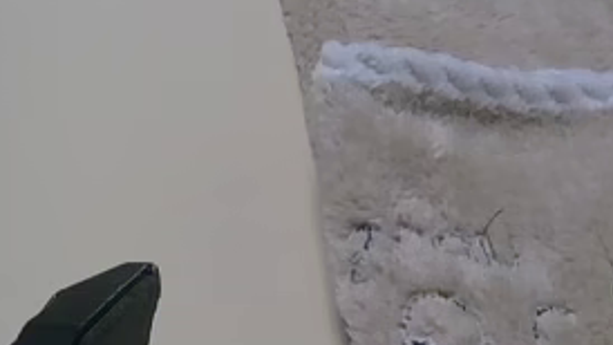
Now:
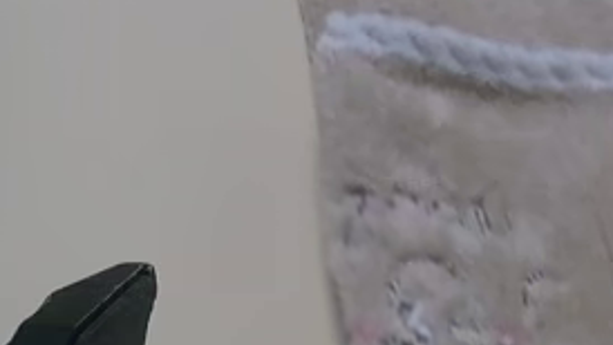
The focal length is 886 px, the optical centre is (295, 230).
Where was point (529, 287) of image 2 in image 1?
[538, 319]
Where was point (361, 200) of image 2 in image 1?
[366, 235]
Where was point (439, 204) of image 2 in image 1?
[444, 236]
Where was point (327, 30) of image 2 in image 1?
[322, 59]
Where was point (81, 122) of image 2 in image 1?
[76, 163]
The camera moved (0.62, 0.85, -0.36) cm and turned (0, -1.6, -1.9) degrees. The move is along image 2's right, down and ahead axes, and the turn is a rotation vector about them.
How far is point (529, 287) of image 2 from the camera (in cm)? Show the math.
Match in image 1: (538, 319)
Lens distortion: small
Corrected for the turn = (538, 319) rotated by (0, 1.6, 1.9) degrees = (562, 328)
Disparity in y = 328 - 287 = 41 px
Pixels from centre = 328 - 230 = 98 px
Depth = (focal length · move down - pixels from centre · move ahead) / disparity = (886 · 0.85 - 98 · (-0.36)) / 41 = (753.1 - (-35.28)) / 41 = 788.38 / 41 = 19.2 cm
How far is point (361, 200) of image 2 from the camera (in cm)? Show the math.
Match in image 1: (366, 235)
Lens distortion: small
Corrected for the turn = (366, 235) rotated by (0, 1.6, 1.9) degrees = (391, 238)
Disparity in y = 238 - 200 = 38 px
Pixels from centre = 238 - 230 = 8 px
Depth = (focal length · move down - pixels from centre · move ahead) / disparity = (886 · 0.85 - 8 · (-0.36)) / 38 = (753.1 - (-2.88)) / 38 = 755.98 / 38 = 19.9 cm
